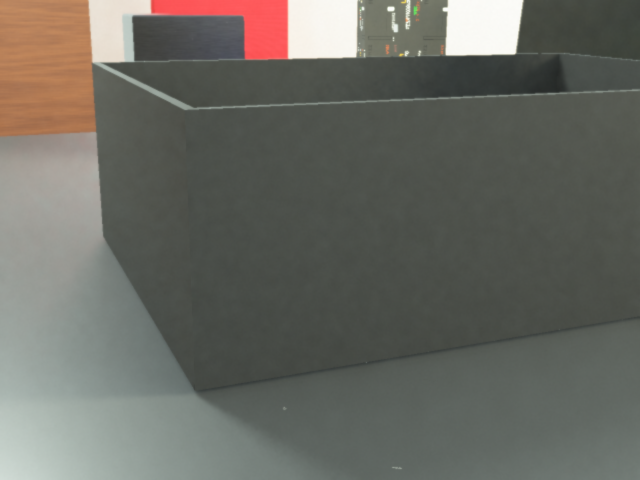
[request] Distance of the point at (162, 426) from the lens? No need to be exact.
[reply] 333 millimeters
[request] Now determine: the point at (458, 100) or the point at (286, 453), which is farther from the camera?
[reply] The point at (458, 100)
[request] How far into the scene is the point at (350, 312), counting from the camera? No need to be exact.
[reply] 380 millimeters
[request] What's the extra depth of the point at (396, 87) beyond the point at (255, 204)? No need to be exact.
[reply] 294 millimeters
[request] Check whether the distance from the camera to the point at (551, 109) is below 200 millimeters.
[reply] No
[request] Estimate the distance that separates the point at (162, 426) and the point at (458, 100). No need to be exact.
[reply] 188 millimeters
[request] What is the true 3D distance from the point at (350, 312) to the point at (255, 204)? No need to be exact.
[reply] 70 millimeters
